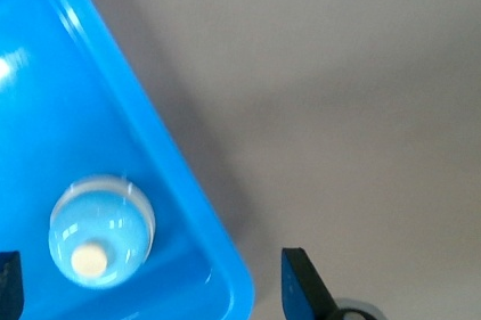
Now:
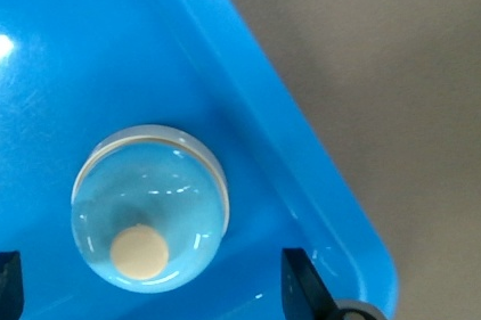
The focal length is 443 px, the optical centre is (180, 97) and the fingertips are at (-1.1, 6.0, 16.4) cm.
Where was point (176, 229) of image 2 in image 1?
[114, 246]
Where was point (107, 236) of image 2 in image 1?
[71, 250]
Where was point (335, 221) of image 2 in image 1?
[215, 256]
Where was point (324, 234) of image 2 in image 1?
[213, 263]
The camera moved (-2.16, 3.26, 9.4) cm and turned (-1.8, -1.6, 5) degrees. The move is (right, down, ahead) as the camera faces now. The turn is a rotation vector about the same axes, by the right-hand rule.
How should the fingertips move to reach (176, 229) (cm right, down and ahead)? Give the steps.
In image 1: (114, 246)
Lens distortion: small
With the camera's turn undone = (114, 246) rotated by (1.8, 1.6, -5) degrees = (140, 235)
Disparity in x = 140 - 176 = -36 px
Pixels from centre = 140 - 180 = -40 px
Depth = (focal length · move right - pixels from centre · move ahead) / disparity = (443 · (-2.16) - (-40) · 9.4) / (-36) = (-956.88 - (-376)) / (-36) = -580.88 / (-36) = 16.1 cm
Right of the camera = (x - centre x) · depth / focal length = (176 - 180) · 16.1 / 443 = -0.1 cm
Down from the camera = (y - centre y) · depth / focal length = (229 - 97) · 16.1 / 443 = 4.8 cm
From the fingertips = (right, down, depth) - fingertips = (-0.1, 4.8, 16.1) - (-1.1, 6.0, 16.4) = (1.0, -1.2, -0.3) cm
Between the fingers? maybe
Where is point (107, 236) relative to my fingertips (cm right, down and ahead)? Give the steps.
In image 1: (71, 250)
Lens distortion: small, but the parallax is too slight for a reliable depth
Estimated depth ≈ 15.7 cm
Right of the camera = (x - centre x) · depth / focal length = (107 - 180) · 15.7 / 443 = -2.6 cm
Down from the camera = (y - centre y) · depth / focal length = (236 - 97) · 15.7 / 443 = 4.9 cm
From the fingertips = (right, down, depth) - fingertips = (-2.6, 4.9, 15.7) - (-1.1, 6.0, 16.4) = (-1.5, -1.1, -0.7) cm
Between the fingers? maybe
